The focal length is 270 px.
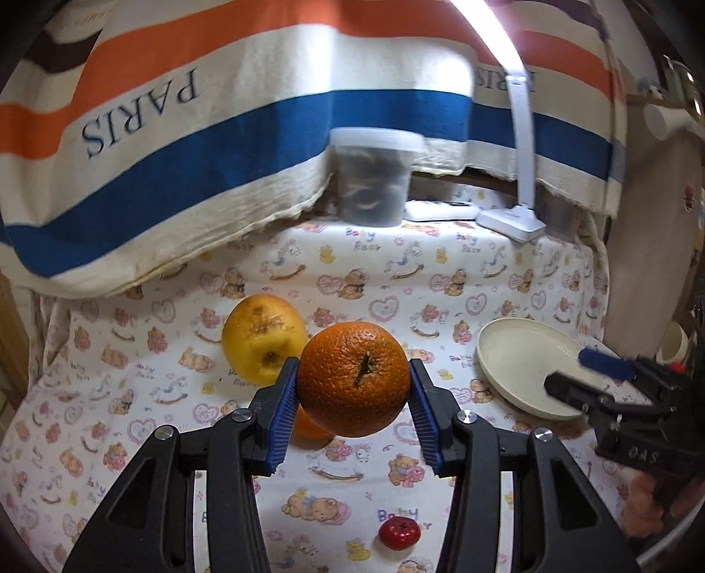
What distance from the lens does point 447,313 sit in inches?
13.19

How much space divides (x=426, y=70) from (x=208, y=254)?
33.1 cm

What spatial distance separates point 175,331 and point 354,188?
10.40 inches

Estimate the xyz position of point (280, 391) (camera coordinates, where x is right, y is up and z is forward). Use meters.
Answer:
(-0.025, -0.034, 0.088)

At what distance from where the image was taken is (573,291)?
0.355 m

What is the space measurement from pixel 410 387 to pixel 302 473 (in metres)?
0.144

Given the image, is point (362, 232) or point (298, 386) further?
point (362, 232)

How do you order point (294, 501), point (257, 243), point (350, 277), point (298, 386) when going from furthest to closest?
1. point (350, 277)
2. point (257, 243)
3. point (294, 501)
4. point (298, 386)

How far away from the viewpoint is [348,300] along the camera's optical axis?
306mm

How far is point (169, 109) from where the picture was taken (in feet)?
0.505

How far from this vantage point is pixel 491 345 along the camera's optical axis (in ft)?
1.064

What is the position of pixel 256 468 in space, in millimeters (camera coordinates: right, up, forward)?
(-26, -48, 61)

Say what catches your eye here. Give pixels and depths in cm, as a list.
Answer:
- yellow apple (260,337): 22.1 cm
- tub (373,176): 26.2 cm
- plate (525,362): 29.5 cm
- smaller orange (309,428): 19.7 cm

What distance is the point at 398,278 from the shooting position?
0.304m

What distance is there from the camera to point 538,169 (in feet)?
0.979

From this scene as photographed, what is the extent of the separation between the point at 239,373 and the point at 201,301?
10.0cm

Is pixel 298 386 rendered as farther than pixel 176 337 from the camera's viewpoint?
No

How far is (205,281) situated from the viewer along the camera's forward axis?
0.266 metres
